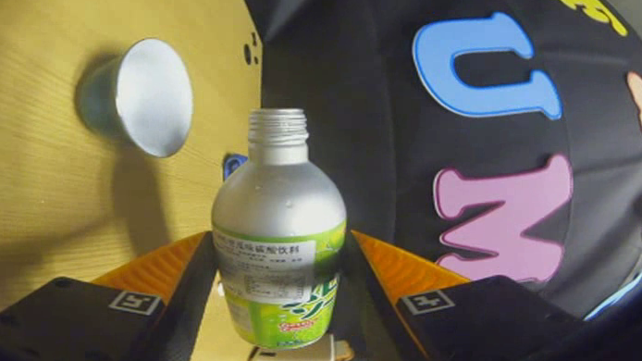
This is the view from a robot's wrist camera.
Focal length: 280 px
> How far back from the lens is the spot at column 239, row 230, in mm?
113 millimetres
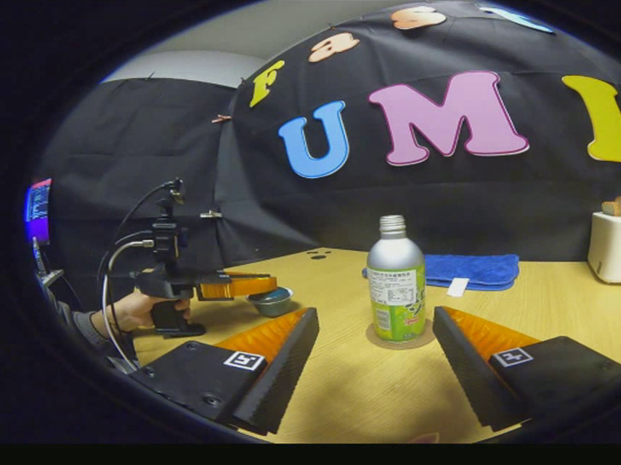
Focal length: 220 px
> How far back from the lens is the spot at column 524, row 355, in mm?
39 millimetres
